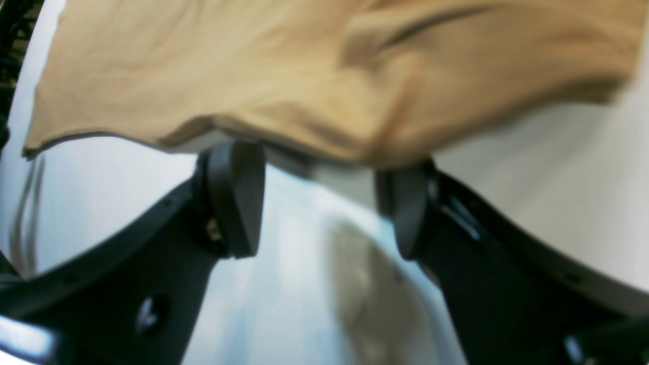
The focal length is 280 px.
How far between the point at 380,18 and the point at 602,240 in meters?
0.13

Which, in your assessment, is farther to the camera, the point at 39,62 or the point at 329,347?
the point at 39,62

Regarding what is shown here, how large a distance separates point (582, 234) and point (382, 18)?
12.6 centimetres

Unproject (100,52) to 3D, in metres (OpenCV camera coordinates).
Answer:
(-0.252, -0.145, 0.307)

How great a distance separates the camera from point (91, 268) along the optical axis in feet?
0.18

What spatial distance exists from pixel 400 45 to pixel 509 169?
0.07 m

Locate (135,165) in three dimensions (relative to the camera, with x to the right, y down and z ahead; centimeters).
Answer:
(-16.2, -1.5, 23.6)

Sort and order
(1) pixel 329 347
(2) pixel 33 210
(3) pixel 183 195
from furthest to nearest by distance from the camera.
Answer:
(2) pixel 33 210 → (1) pixel 329 347 → (3) pixel 183 195

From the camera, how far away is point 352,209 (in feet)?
0.45

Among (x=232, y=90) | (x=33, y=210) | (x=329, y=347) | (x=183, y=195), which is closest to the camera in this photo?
(x=183, y=195)

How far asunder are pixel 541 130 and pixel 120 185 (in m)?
0.30

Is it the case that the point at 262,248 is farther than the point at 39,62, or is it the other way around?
the point at 39,62

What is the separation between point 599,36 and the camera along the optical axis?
0.325 ft

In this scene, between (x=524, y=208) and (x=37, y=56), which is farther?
(x=37, y=56)

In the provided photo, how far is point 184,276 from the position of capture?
0.240ft

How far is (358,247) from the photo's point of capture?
132mm

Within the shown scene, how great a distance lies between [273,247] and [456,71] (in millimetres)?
126

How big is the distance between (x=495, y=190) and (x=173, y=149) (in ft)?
0.69

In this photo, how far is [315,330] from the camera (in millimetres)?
136

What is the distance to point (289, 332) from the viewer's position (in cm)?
14.3

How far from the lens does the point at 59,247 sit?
287 millimetres

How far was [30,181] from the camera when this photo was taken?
0.36 meters

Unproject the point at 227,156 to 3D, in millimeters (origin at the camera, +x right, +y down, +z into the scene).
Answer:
(-28, -8, 81)
